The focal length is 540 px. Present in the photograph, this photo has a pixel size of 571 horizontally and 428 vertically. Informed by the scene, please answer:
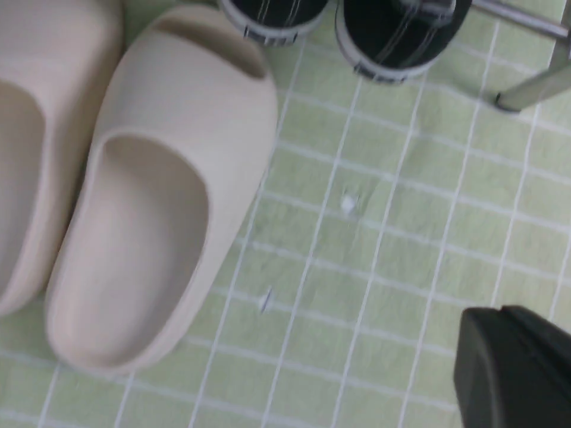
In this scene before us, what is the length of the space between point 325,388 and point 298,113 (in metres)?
0.205

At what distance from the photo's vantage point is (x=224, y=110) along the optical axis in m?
0.334

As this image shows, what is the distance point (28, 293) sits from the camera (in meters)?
0.350

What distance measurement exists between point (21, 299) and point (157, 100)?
0.161m

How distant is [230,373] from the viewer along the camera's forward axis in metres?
0.385

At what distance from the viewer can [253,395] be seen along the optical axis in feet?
1.267

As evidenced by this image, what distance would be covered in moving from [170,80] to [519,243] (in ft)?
0.954

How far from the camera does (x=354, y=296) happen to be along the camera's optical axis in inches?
15.90

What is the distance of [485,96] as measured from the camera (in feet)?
1.425

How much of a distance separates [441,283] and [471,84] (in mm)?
160

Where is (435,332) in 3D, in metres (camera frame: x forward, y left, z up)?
(0.410, -0.113, -0.090)

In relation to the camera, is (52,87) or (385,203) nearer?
(52,87)

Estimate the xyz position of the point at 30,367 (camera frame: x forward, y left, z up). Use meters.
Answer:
(0.366, 0.175, -0.106)

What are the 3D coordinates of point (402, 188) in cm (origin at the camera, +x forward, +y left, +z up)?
(41.7, -9.0, 2.0)

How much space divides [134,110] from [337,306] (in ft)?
0.663

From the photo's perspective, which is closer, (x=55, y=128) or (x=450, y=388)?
(x=55, y=128)

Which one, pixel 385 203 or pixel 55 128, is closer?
pixel 55 128

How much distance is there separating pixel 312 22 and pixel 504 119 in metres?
0.203

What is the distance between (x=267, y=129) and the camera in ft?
1.227

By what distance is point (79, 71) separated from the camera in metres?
0.327

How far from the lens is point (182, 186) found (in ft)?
1.229
